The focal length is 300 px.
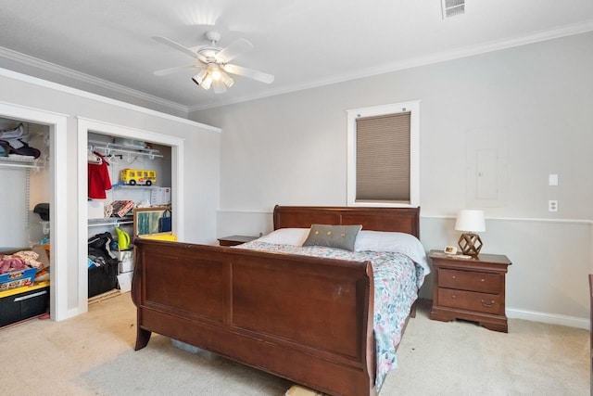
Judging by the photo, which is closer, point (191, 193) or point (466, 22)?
point (466, 22)

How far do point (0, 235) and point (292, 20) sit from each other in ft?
13.4

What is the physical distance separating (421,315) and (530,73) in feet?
8.63

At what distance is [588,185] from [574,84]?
938 millimetres

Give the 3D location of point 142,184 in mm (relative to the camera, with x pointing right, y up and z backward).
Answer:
(-2295, 207, -4496)

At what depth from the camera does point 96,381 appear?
201cm

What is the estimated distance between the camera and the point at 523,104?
3.00 m

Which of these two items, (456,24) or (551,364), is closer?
(551,364)

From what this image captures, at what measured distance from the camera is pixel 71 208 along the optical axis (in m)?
3.14

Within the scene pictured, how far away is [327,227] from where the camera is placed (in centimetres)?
334

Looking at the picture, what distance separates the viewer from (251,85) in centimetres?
425

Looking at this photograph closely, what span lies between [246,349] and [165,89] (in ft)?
12.7

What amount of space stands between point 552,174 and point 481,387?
7.01 feet

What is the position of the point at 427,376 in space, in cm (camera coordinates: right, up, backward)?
(89, -121, -206)

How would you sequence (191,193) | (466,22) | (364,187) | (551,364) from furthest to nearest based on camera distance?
(191,193) > (364,187) > (466,22) > (551,364)

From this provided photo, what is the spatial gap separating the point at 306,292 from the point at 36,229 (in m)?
3.98

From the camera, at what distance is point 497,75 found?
3.09m

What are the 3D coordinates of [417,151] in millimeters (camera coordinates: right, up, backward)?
(1386, 531, -3465)

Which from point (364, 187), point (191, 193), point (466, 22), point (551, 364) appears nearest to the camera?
point (551, 364)

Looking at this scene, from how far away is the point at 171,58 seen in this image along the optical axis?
3412 millimetres

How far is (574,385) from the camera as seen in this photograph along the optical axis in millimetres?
1941

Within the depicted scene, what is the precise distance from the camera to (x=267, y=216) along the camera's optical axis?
4.51m

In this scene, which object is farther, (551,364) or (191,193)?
(191,193)
